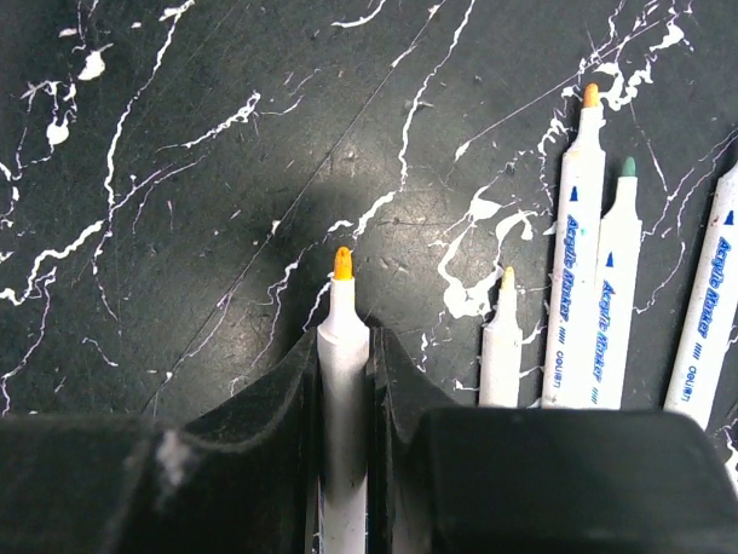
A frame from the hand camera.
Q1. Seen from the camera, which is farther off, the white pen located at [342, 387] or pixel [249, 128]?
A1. Probably pixel [249, 128].

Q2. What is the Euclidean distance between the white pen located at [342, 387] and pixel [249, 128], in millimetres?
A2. Around 82 millimetres.

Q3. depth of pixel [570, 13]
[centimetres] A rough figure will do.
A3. It's 15 centimetres away.

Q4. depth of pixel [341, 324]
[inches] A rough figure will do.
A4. Maybe 5 inches.

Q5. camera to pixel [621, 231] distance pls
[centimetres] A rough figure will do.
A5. It's about 15 centimetres away.

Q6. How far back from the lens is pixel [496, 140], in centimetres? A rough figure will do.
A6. The depth is 15 centimetres.

